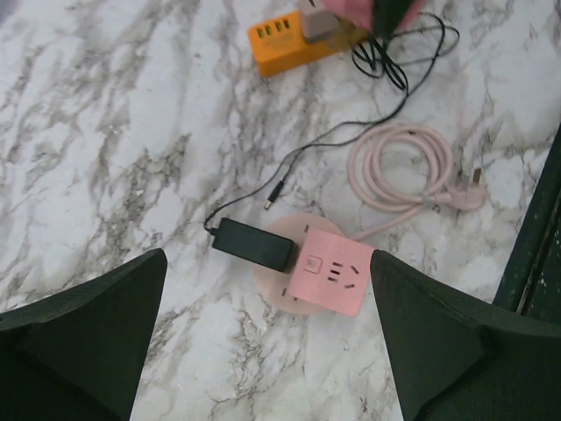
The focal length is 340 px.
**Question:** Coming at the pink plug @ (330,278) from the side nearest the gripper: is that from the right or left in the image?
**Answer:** left

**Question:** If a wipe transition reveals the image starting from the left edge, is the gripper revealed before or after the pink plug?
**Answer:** before

